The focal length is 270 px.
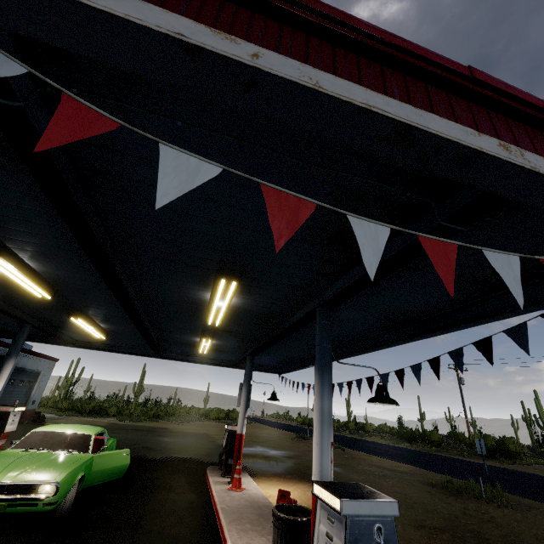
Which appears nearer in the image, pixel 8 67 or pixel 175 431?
pixel 8 67

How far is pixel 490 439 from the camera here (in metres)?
24.7

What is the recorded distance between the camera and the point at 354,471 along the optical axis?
41.7 ft

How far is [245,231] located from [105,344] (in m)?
12.1

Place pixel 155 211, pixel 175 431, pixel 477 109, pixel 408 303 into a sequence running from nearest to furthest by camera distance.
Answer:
pixel 477 109
pixel 155 211
pixel 408 303
pixel 175 431

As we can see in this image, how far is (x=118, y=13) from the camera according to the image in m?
1.26

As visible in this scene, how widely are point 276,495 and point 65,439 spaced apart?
6183mm

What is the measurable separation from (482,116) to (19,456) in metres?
9.64

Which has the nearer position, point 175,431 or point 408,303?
point 408,303

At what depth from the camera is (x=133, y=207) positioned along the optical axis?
3043mm

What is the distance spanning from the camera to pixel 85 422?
24922mm

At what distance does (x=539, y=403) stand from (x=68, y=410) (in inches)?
2736

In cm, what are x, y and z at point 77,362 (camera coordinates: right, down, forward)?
(-3166, 1476, 4434)

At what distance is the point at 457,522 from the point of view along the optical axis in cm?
714

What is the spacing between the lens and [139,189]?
9.04 feet

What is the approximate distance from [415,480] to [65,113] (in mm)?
15730

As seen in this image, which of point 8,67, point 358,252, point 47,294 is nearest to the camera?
point 8,67

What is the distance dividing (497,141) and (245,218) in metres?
2.19

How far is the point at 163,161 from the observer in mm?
1344

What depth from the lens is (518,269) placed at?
1.74m

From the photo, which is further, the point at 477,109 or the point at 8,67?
the point at 477,109

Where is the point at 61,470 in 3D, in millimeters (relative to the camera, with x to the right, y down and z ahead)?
(-4275, 4033, 5527)

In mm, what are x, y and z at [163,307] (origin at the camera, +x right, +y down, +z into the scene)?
(-2526, 822, 6340)
